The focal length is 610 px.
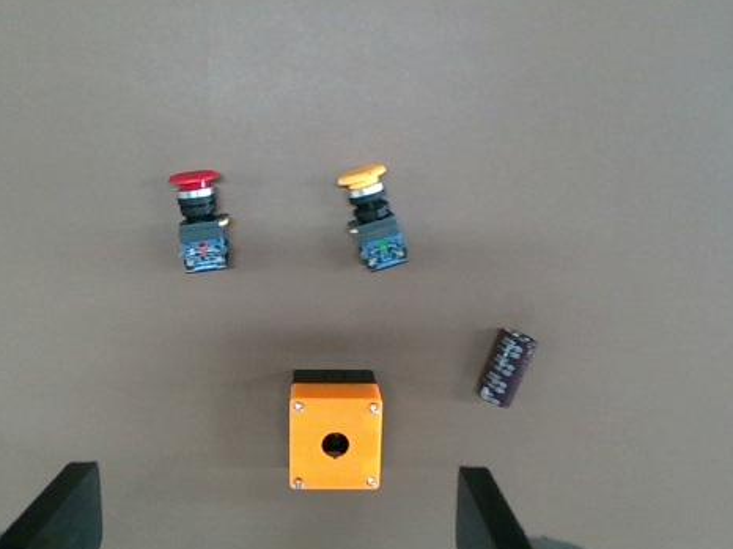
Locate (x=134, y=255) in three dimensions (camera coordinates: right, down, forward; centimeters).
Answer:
(-19.3, -1.6, 49.5)

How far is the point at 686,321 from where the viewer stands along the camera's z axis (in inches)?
21.74

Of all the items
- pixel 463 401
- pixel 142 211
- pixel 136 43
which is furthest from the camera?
pixel 463 401

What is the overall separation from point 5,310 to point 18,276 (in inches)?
1.31

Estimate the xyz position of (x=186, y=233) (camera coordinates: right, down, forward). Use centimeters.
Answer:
(-14.1, -3.2, 46.7)

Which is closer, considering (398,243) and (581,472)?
(398,243)

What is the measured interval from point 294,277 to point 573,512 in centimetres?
34.4

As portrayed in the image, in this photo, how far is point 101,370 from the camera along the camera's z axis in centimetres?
51.5

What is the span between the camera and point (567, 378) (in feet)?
1.820

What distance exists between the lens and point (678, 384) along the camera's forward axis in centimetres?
56.6

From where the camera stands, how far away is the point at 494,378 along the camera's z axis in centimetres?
52.5

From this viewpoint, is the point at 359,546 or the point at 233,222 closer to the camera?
the point at 233,222

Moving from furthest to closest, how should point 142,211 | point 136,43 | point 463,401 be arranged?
point 463,401
point 142,211
point 136,43

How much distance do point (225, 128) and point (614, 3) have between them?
0.322m

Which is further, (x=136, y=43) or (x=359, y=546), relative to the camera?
(x=359, y=546)

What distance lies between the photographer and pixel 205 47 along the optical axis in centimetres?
46.3

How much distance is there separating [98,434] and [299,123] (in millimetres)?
325

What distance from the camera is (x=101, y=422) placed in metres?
0.526

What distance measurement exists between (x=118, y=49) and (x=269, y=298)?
23.2cm

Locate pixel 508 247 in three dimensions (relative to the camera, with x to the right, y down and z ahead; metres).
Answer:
(0.119, -0.023, 0.523)

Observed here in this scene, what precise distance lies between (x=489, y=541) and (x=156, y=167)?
1.417ft

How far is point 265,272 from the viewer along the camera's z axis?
1.668 feet

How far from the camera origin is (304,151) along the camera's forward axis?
489 mm
